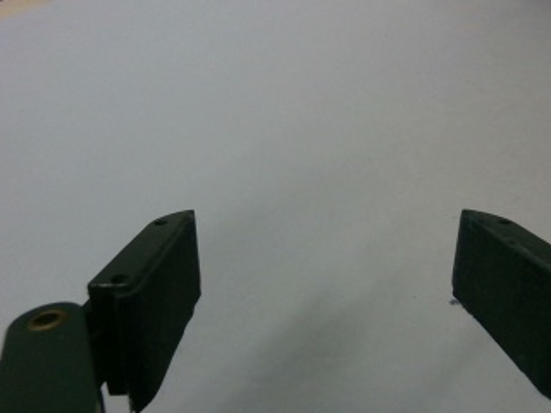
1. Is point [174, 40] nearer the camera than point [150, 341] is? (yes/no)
No.
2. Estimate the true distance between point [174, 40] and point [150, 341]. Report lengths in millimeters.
253
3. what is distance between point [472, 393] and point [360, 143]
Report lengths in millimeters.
124
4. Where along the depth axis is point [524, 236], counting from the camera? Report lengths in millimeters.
78
